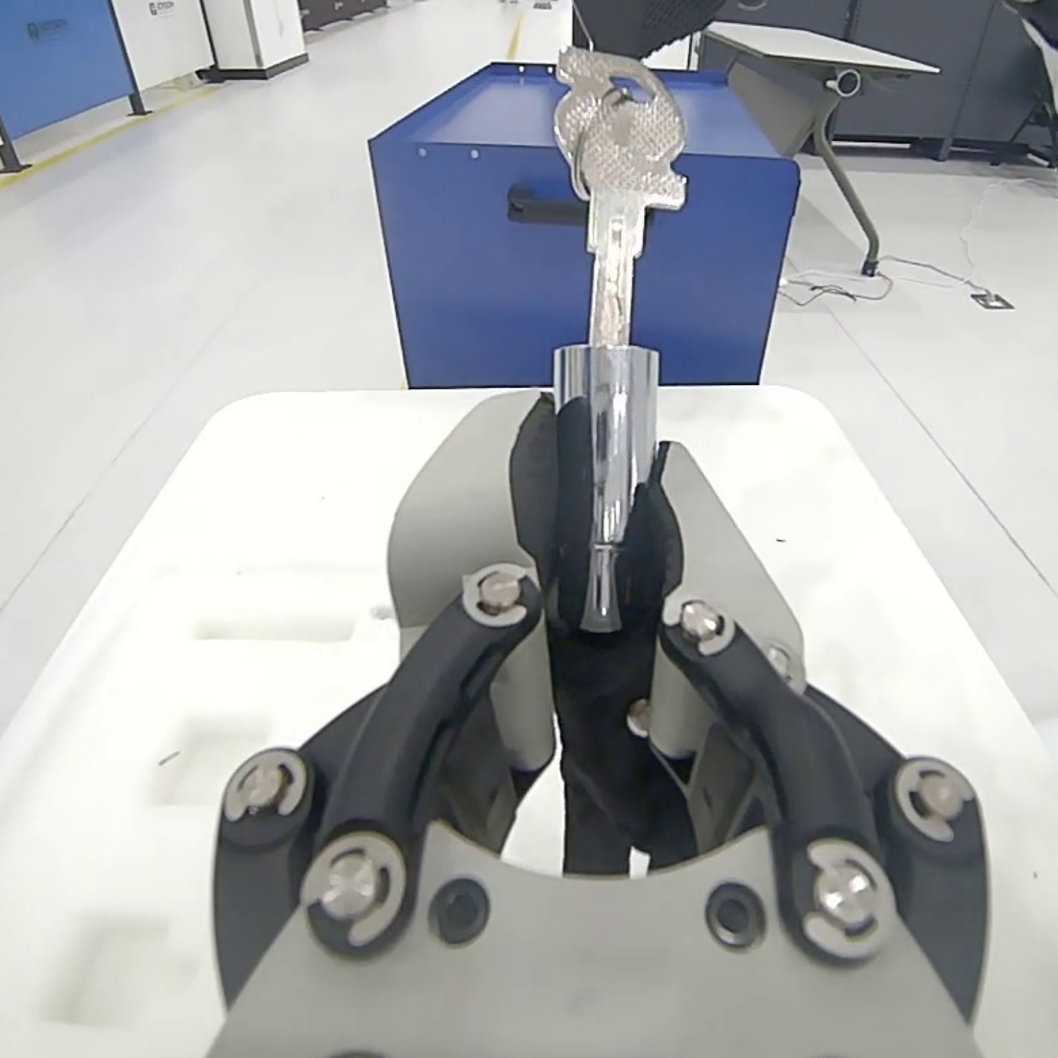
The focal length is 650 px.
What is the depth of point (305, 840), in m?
0.065
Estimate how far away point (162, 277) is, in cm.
224.6
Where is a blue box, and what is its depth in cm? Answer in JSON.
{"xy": [479, 208], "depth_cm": 62.3}
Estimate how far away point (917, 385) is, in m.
1.887
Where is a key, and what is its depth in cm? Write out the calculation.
Location: (617, 124)
Edges: (581, 197), (684, 194)
Span in pixels = sqrt((684 - 581)^2 + (197 - 194)^2) = 103 px
Actual span ≈ 2.2 cm
Depth = focal length * actual span / span in pixels = 650 * 2.2 / 103 = 13.9 cm
